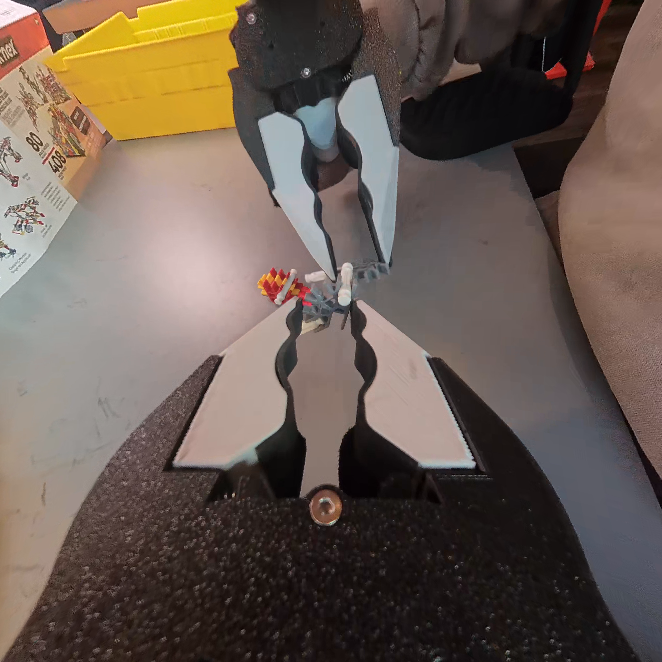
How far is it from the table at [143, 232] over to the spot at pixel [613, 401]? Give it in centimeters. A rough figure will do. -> around 43 cm
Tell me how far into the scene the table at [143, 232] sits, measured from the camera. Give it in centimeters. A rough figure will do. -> around 32 cm
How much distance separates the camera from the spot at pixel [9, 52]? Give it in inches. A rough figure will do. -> around 12 in
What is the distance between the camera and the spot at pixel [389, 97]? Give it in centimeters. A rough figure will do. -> around 15 cm
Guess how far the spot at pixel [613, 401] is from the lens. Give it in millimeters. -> around 160 mm
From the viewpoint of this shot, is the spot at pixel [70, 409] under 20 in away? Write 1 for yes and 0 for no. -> 1
